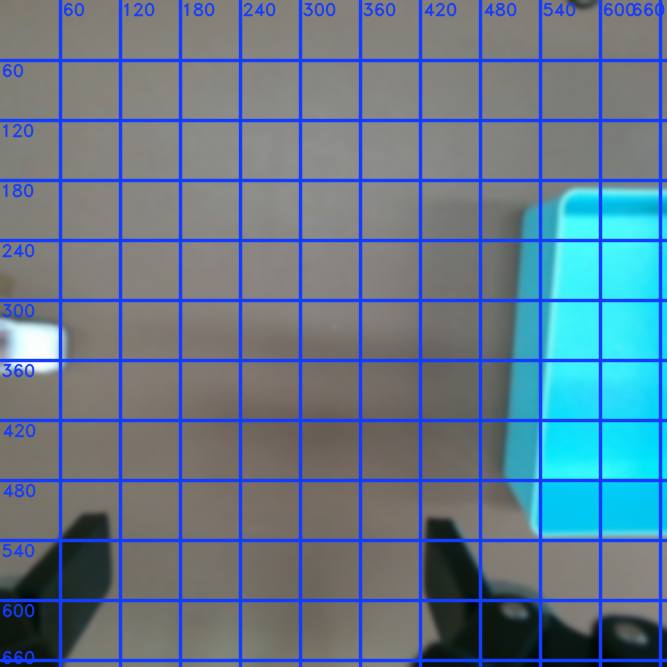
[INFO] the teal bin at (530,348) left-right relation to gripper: right
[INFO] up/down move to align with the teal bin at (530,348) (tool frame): up by 6 mm
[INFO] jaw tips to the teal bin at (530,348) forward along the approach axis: 360 mm
